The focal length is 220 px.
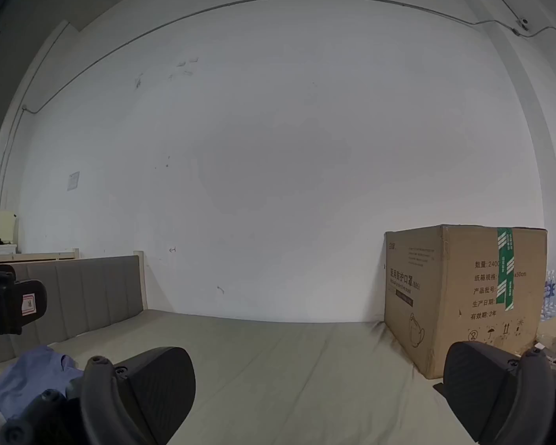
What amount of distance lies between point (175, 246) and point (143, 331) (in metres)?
0.547

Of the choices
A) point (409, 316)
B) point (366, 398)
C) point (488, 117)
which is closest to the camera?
point (366, 398)

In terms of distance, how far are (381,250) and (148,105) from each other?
6.508 ft

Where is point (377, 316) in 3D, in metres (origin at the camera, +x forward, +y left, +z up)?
(1.066, -0.532, -0.513)

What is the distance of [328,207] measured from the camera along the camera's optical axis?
3.844 ft

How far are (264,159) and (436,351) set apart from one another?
121.0 cm

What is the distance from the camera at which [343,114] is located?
1.204 m

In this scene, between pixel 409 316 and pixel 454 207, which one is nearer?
pixel 409 316

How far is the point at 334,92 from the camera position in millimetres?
1228

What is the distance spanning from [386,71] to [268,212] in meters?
1.242

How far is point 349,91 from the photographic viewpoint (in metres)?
1.212

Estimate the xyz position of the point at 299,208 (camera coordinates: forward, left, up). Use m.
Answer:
(1.198, -0.115, 0.075)

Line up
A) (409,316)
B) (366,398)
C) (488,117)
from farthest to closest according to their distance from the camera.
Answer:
1. (488,117)
2. (409,316)
3. (366,398)

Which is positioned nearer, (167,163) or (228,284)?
(228,284)

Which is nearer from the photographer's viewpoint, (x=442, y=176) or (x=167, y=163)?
(x=442, y=176)

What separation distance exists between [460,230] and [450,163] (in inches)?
34.05

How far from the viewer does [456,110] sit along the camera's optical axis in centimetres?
106.5

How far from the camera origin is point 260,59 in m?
1.345

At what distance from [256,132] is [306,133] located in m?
0.297

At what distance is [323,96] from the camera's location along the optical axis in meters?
1.237

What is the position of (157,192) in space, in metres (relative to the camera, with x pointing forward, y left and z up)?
(1.366, 0.804, 0.206)

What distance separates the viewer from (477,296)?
1.491 ft

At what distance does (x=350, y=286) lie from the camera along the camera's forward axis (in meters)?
1.111
